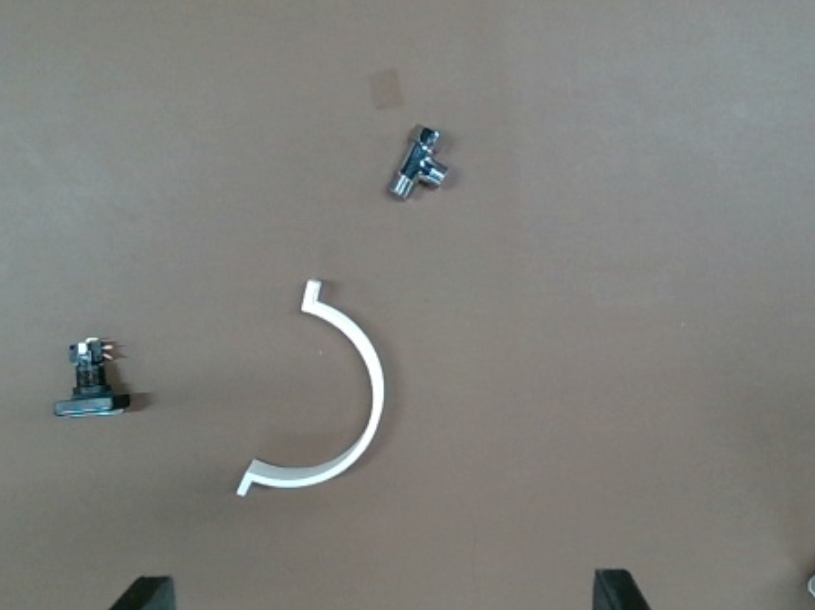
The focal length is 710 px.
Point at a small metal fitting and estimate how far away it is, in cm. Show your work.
Location: (92, 400)
Edge pixels: (91, 338), (91, 415)
Apparent size = 415 - 338 = 77 px
Real size: about 6.4 cm
Depth = focal length * real size / apparent size = 710 * 6.4 / 77 = 59.0 cm
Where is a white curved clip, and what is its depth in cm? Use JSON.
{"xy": [264, 473], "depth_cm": 60.3}
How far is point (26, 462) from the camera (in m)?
0.617
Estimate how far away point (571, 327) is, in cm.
60.2
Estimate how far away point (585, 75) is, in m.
0.574
